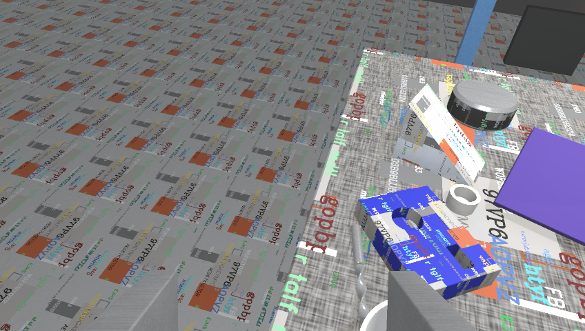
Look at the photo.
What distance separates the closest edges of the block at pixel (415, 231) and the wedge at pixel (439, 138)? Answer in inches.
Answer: 2.1
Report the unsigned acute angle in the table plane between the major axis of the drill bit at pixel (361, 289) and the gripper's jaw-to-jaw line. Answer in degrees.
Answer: 87
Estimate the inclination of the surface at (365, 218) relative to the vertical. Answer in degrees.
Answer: 0
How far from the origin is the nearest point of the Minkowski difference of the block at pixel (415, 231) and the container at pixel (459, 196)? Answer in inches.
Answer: 0.8
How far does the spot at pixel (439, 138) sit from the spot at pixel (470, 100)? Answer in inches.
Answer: 4.8
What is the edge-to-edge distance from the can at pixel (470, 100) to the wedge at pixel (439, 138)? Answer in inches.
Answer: 2.4
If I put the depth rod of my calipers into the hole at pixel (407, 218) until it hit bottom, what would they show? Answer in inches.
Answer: 0.5
